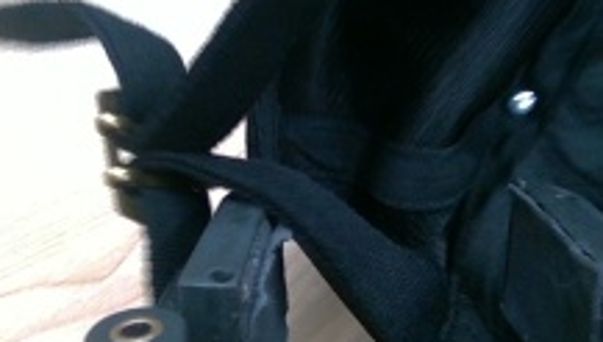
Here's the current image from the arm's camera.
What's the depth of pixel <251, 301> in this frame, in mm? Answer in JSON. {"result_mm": 75}
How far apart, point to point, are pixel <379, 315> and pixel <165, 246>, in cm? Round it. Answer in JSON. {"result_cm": 4}
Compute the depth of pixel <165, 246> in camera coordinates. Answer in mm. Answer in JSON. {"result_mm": 100}
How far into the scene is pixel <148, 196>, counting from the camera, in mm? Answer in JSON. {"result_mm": 98}
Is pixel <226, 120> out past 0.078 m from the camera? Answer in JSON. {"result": true}
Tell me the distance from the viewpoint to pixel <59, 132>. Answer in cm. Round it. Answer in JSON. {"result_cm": 20}
